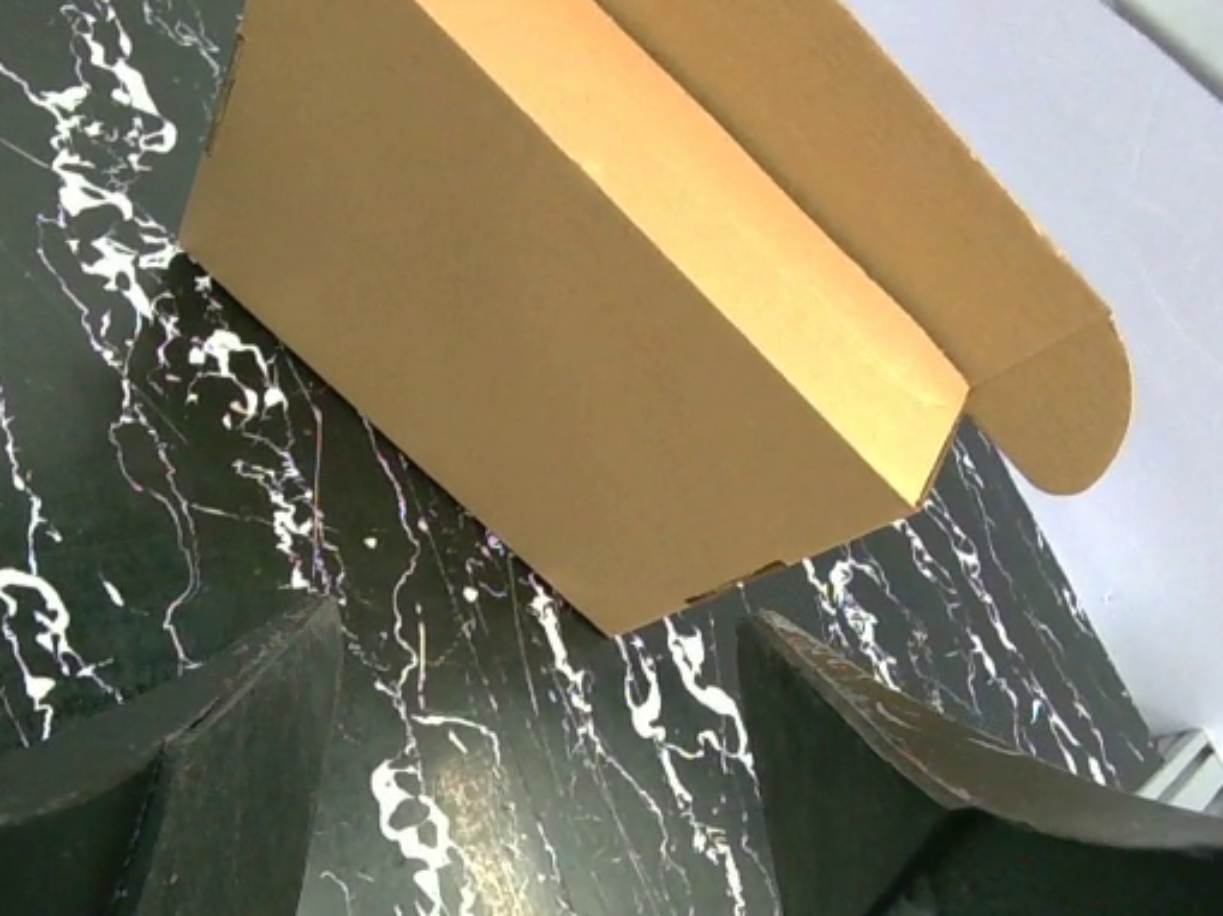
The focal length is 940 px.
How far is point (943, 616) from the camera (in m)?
0.594
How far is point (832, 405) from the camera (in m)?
0.287
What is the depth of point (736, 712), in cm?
46.1
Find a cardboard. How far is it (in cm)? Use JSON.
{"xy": [522, 183], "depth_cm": 28.2}
